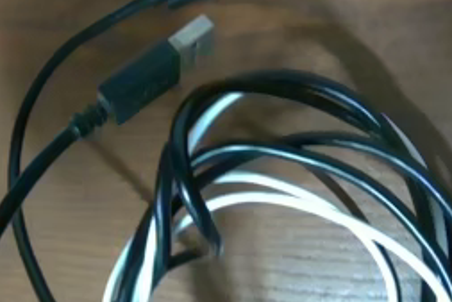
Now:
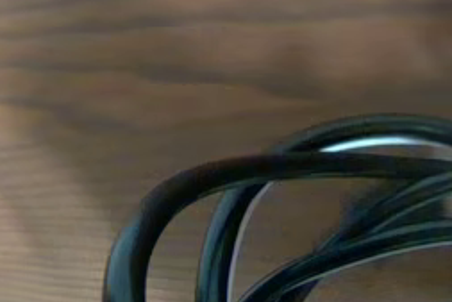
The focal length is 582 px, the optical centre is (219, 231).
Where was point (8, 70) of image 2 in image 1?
out of view
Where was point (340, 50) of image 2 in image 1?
out of view
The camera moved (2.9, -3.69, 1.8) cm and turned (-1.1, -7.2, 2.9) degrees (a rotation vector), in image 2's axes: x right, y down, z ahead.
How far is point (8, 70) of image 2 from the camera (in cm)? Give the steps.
Same point in image 1: out of view, so can't triangulate
Estimated depth ≈ 23.7 cm
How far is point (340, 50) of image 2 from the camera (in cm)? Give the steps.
Same point in image 1: out of view, so can't triangulate
Estimated depth ≈ 14.9 cm
